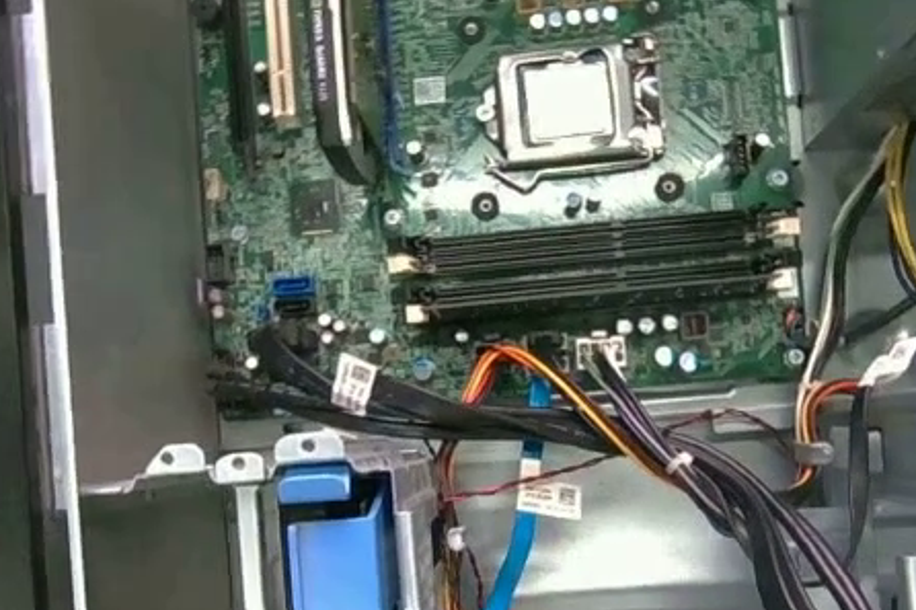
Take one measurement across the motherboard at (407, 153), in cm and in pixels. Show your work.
Actual size: about 24.4 cm
Edges: (203, 157), (787, 146)
Size in pixels = sqrt((787 - 203)^2 + (157 - 146)^2) = 584 px
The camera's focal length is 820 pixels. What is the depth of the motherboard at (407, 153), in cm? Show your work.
Depth = focal length * actual size / size in pixels = 820 * 24.4 / 584 = 34.3 cm
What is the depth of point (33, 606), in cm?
18.9
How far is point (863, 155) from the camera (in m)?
0.335
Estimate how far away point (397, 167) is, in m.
0.332
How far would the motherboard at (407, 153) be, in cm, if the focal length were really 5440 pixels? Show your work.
Depth = focal length * actual size / size in pixels = 5440 * 24.4 / 584 = 227.3 cm
